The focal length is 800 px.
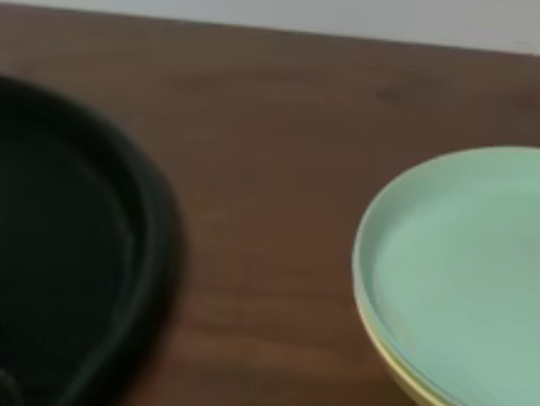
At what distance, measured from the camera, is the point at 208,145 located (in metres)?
0.475

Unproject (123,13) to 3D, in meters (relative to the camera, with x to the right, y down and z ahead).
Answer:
(-0.112, -0.149, 0.641)

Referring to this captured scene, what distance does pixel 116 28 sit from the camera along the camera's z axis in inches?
24.31

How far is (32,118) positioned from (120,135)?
6.2cm

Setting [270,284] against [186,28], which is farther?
[186,28]

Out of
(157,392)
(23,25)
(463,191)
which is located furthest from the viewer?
(23,25)

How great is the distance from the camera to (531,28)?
58.4cm

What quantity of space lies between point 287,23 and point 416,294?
1.077 feet

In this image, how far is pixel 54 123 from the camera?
46.5cm

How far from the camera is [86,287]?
1.199ft

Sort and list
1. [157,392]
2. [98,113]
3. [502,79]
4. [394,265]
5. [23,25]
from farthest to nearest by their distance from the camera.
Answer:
[23,25] → [502,79] → [98,113] → [394,265] → [157,392]

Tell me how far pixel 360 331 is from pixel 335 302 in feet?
0.068

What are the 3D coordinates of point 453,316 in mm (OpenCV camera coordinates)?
(81, 50, 343)

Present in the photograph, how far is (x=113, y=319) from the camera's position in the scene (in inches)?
13.68

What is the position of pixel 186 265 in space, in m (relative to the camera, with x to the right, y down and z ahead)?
(-0.037, 0.029, 0.386)

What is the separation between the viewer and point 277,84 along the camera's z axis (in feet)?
1.784

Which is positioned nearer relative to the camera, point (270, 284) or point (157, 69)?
point (270, 284)

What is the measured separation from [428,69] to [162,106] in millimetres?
193

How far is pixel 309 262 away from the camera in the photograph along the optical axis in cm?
38.6

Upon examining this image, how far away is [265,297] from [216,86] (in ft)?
0.697

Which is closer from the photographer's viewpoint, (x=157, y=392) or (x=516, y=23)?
(x=157, y=392)

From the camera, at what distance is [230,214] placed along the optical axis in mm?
419

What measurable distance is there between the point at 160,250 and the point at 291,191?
0.096 metres
